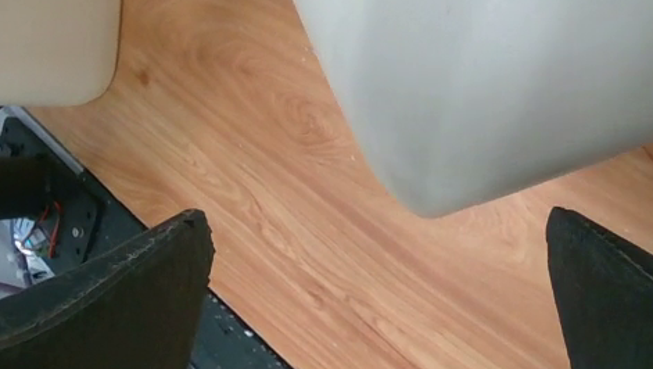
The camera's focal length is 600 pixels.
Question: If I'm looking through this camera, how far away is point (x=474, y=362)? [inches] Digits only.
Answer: 13.9

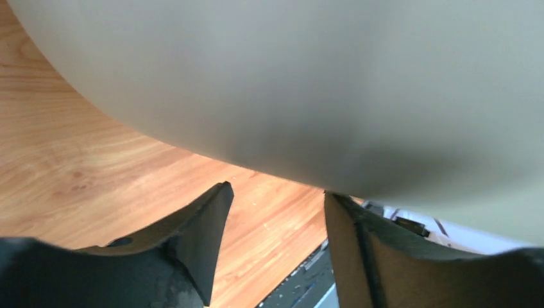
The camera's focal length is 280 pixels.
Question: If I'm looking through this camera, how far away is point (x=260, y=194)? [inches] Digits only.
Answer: 14.8

